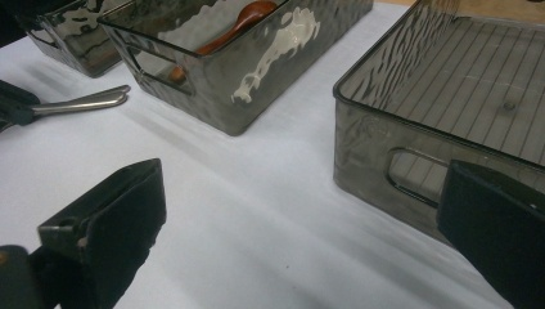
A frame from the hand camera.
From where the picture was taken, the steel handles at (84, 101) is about 291 millimetres away.
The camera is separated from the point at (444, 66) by 248 millimetres.
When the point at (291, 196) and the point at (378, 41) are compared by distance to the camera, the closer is the point at (378, 41).
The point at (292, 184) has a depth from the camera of 196 millimetres.
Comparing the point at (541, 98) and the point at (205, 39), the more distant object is the point at (205, 39).
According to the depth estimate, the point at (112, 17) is 256 millimetres from the camera.
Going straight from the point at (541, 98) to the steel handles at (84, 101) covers 409 millimetres.
